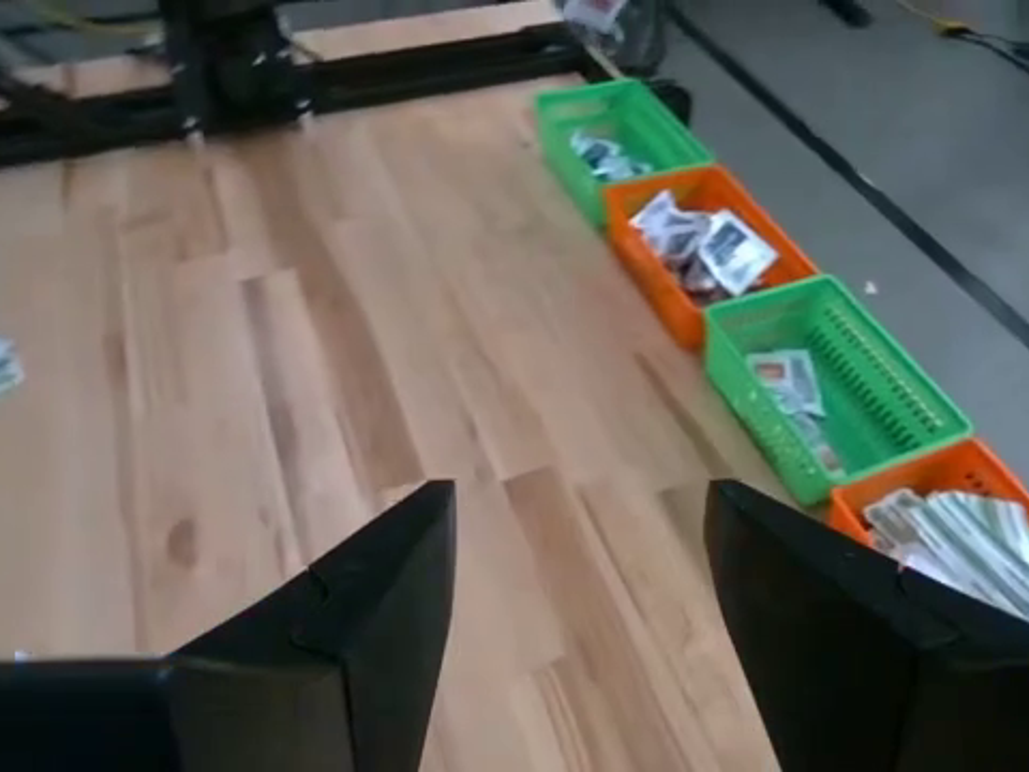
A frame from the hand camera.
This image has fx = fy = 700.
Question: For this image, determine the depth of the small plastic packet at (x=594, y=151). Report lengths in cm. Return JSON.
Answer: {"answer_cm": 67.0}

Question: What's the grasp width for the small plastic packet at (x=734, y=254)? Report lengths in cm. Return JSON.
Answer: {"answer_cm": 5.0}

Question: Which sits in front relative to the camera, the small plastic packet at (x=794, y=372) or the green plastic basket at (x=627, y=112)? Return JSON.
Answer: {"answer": "small plastic packet"}

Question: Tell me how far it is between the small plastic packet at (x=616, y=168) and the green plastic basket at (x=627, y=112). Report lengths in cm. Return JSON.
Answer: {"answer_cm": 7.1}

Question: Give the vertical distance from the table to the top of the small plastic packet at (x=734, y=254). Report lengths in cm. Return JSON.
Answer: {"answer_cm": 6.3}

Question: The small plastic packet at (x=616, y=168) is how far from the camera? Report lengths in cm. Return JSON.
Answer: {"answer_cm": 65.8}

